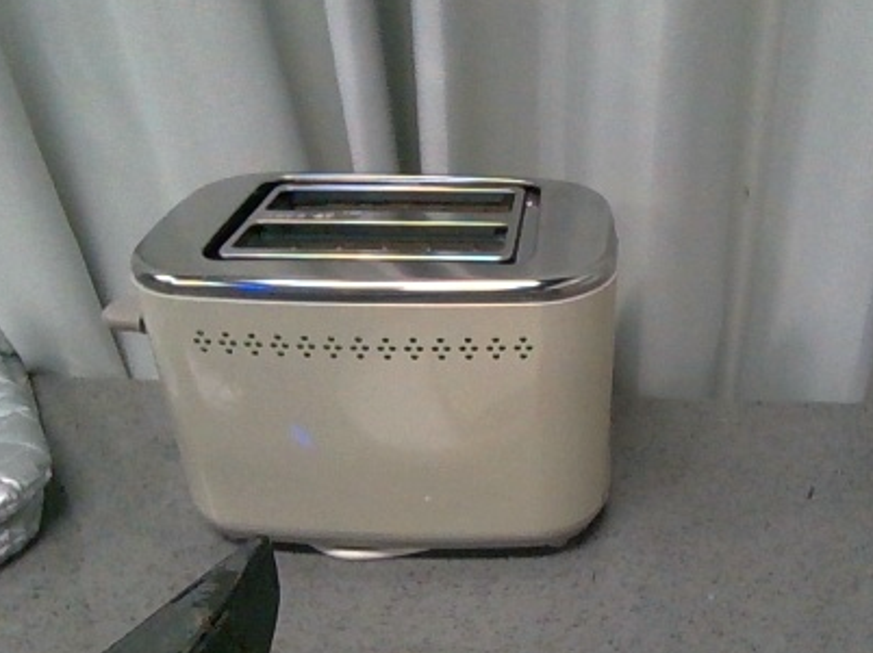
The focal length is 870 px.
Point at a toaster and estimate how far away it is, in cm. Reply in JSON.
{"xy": [385, 346], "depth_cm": 42.3}
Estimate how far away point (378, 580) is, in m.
0.49
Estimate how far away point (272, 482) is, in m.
0.48
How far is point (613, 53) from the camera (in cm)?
56.6
